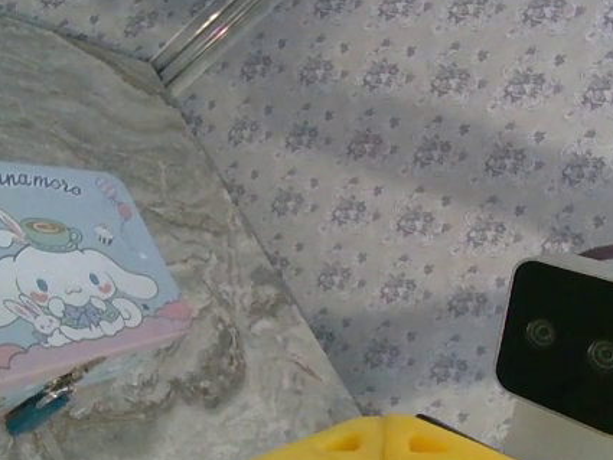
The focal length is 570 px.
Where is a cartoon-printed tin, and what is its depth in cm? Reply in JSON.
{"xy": [41, 292], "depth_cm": 29.8}
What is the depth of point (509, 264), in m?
0.665
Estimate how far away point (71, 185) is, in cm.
36.3
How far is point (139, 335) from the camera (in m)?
0.339
